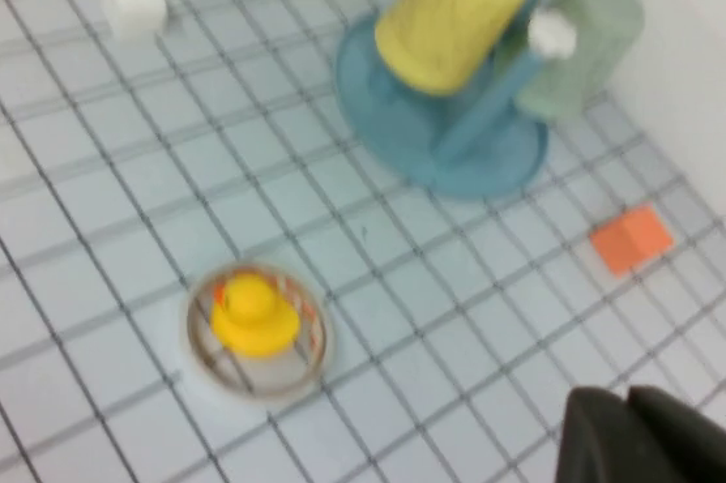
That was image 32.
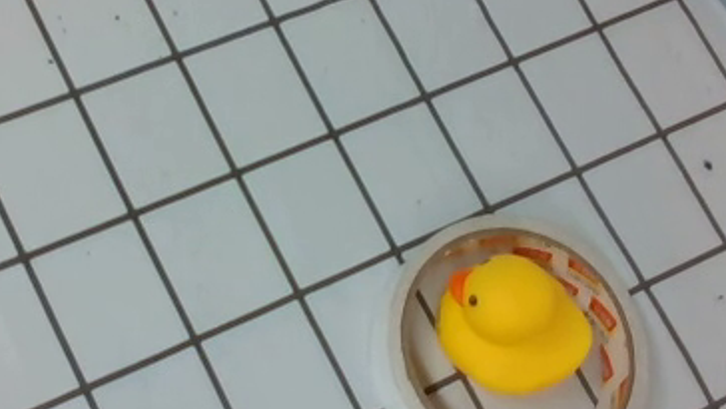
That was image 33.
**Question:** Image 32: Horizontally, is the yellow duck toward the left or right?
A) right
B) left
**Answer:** B)

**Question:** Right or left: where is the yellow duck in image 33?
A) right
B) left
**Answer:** A)

